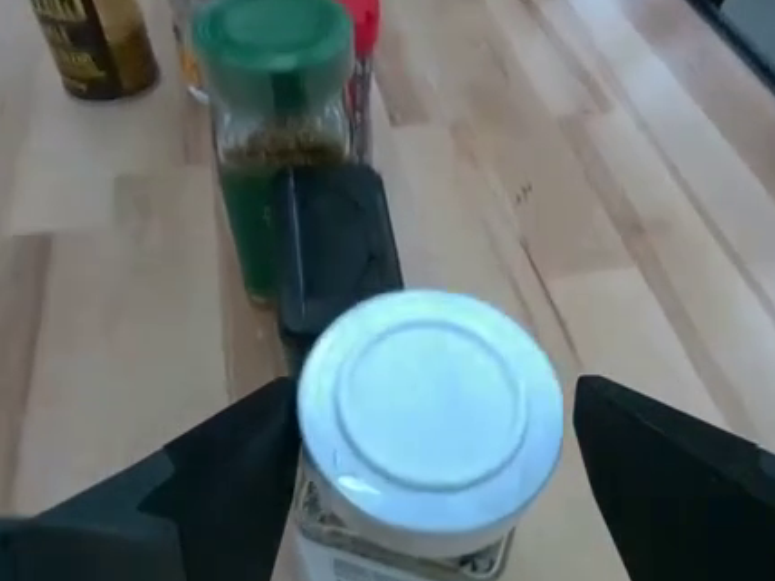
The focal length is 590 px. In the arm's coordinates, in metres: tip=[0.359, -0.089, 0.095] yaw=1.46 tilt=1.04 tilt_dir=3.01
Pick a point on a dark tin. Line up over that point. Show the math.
Dark tin: at (335, 247)
Spot straight below the gripper: (447, 407)
Offset right in the picture ≈ -0.025 m
Offset up in the picture ≈ 0.050 m
Picture right, in the arm's axes = (cos(yaw), sin(yaw)) = (cos(1.46), sin(1.46)) = (0.111, 0.994)
Picture up, in the arm's axes = (-sin(yaw), cos(yaw)) = (-0.994, 0.111)
Move = offset right × picture right + offset up × picture up = -0.025 × (0.111, 0.994) + 0.050 × (-0.994, 0.111) = (-0.052, -0.019) m
Target = tip + move = (0.359, -0.089) + (-0.052, -0.019) = (0.307, -0.108) m
Length of the move = √((-0.052)² + (-0.019)²) = 0.055 m
Already lined up (within 0.02 m)? 0.055 ≥ 0.02, so no
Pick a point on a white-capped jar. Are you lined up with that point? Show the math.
White-capped jar: at (431, 409)
Spot straight below the gripper: (447, 407)
Offset right in the picture ≈ -0.004 m
Offset up in the picture ≈ -0.008 m
Picture right, in the arm's axes = (cos(yaw), sin(yaw)) = (cos(1.46), sin(1.46)) = (0.111, 0.994)
Picture up, in the arm's axes = (-sin(yaw), cos(yaw)) = (-0.994, 0.111)
Move = offset right × picture right + offset up × picture up = -0.004 × (0.111, 0.994) + (-0.008) × (-0.994, 0.111) = (0.008, -0.005) m
Target = tip + move = (0.359, -0.089) + (0.008, -0.005) = (0.367, -0.094) m
Length of the move = √(0.008² + (-0.005)²) = 0.009 m
Lined up (within 0.02 m)? 0.009 < 0.02, so yes
